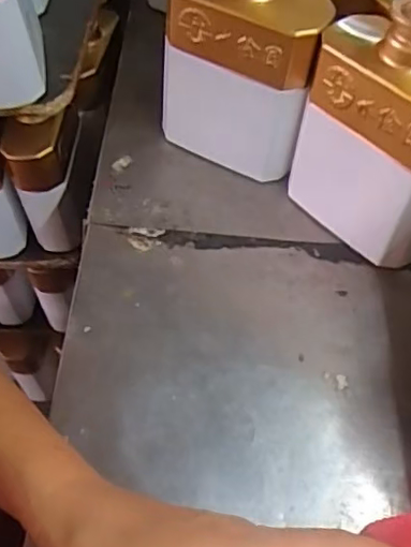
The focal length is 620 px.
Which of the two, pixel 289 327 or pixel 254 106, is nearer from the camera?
pixel 289 327

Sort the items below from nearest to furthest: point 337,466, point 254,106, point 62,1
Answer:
1. point 337,466
2. point 254,106
3. point 62,1

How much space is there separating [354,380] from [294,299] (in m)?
0.072

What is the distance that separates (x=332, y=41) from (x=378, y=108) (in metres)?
0.056

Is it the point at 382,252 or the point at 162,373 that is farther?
the point at 382,252

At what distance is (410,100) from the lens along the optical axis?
368 millimetres

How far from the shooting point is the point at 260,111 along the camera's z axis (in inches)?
18.30

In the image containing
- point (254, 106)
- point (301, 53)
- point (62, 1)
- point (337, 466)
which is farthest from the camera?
point (62, 1)

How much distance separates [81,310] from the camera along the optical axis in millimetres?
421

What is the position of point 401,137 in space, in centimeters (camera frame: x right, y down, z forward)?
(11.5, -7.9, 38.0)

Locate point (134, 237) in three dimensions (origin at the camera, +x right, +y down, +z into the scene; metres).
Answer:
(-0.054, -0.027, 0.467)

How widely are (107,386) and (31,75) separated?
275 millimetres

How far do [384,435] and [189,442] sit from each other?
0.119m

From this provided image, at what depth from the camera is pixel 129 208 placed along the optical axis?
483 millimetres

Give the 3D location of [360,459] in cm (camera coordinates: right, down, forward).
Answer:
(9.0, 10.9, 36.8)

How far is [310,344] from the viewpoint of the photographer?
1.363ft

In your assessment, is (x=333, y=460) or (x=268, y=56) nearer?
(x=333, y=460)

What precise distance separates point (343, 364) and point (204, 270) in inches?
4.63

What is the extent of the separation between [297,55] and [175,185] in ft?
0.448

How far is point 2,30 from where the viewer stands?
1.569 ft

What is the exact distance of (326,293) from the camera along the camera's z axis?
447mm

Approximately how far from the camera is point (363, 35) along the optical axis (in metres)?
0.408

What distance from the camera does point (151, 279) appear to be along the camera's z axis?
44.2 centimetres
